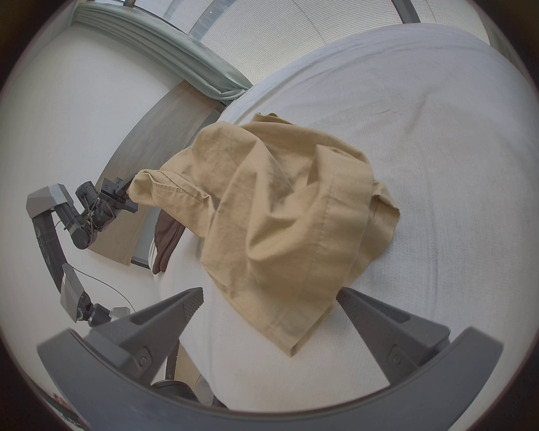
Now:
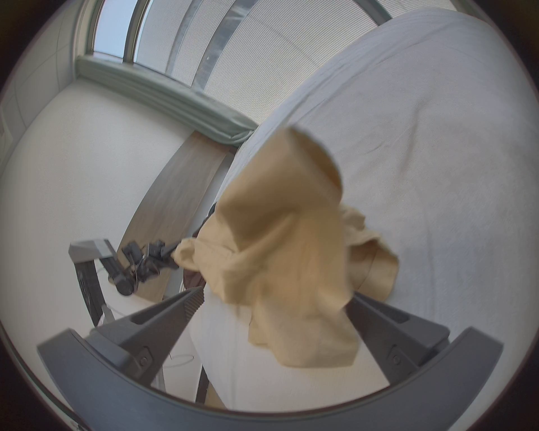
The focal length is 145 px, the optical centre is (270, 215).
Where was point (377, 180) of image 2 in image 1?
[383, 136]
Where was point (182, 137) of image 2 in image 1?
[168, 86]
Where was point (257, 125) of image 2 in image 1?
[251, 85]
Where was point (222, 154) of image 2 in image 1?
[208, 110]
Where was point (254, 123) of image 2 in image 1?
[249, 83]
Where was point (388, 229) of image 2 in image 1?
[393, 176]
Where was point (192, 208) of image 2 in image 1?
hidden
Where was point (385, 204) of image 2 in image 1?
[390, 156]
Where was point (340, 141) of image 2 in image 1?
[348, 102]
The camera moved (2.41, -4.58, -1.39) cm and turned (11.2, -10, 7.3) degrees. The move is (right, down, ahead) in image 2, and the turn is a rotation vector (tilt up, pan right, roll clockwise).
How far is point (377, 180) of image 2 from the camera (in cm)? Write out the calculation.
Same point in image 1: (383, 136)
Lens distortion: too large to triangulate
Depth by eye ≈ 13.7 cm
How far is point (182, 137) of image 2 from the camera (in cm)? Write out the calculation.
Same point in image 1: (168, 86)
Lens distortion: too large to triangulate
Depth by eye ≈ 112.0 cm
